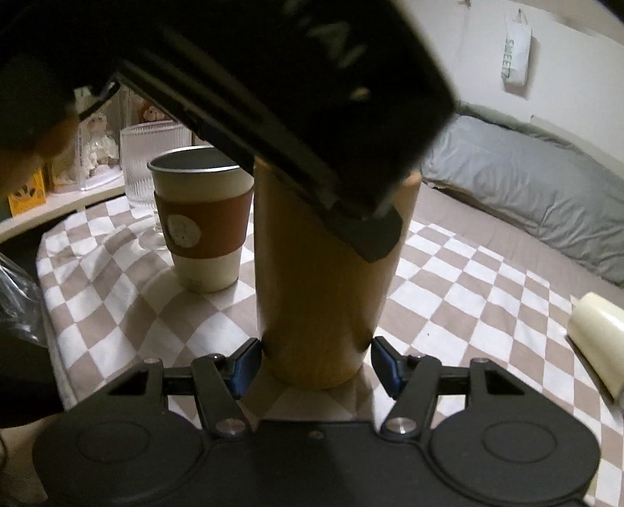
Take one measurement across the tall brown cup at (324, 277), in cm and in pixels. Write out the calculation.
Real size ≈ 5.8 cm
Opposite edges: (256, 272), (389, 283)
Size in the image = √((389 − 256)² + (283 − 272)²) = 133 px
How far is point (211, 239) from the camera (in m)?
0.195
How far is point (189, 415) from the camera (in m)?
0.144
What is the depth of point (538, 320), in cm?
24.8
